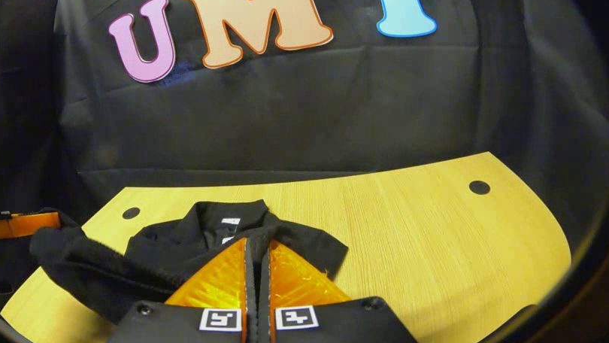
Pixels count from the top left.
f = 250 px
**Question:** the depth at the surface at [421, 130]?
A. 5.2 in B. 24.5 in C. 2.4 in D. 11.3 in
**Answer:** B

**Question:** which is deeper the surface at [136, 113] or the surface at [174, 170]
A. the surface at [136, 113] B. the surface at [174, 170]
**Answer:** B

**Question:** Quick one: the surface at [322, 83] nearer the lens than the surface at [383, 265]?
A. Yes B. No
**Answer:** B

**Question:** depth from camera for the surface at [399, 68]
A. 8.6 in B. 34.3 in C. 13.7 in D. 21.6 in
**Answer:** D

